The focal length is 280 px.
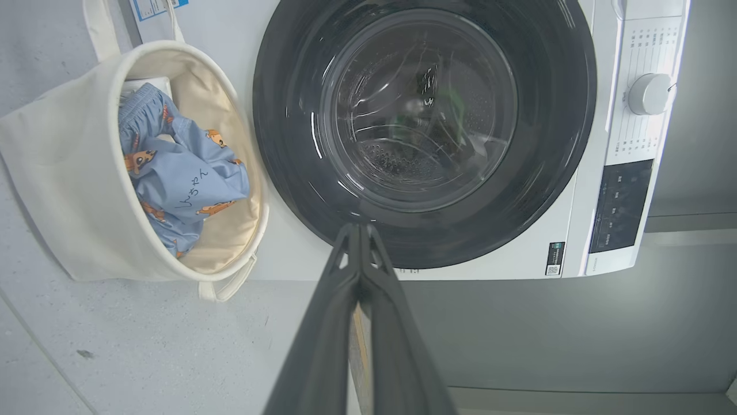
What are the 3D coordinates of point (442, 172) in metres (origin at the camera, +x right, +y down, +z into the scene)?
(0.121, -0.051, 0.464)

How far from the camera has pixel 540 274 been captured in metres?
0.481

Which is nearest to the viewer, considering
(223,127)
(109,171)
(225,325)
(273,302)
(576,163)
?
(109,171)

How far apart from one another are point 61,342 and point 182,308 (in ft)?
0.677

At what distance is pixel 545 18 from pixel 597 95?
12.6cm

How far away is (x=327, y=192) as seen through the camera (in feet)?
1.623

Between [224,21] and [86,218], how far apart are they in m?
0.345

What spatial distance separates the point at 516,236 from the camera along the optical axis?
438 mm

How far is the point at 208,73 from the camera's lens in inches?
16.29

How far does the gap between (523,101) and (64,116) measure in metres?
0.554

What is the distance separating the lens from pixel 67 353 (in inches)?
14.24

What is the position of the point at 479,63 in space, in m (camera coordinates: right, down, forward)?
(0.159, -0.201, 0.398)

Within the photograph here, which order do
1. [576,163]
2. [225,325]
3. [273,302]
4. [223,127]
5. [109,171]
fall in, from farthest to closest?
[273,302] > [225,325] > [223,127] > [576,163] > [109,171]

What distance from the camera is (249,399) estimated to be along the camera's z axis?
0.733 meters

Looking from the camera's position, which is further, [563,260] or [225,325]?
[225,325]

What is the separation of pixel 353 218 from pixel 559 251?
346 millimetres

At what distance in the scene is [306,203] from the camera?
496 millimetres

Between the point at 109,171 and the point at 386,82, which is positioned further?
the point at 386,82

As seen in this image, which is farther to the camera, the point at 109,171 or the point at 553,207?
the point at 553,207

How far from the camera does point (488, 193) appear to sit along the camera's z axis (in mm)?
438

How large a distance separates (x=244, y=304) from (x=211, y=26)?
2.091ft

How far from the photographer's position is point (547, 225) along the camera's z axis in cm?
44.4

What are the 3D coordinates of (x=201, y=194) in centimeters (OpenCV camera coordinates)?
(-20.5, -1.1, 34.0)
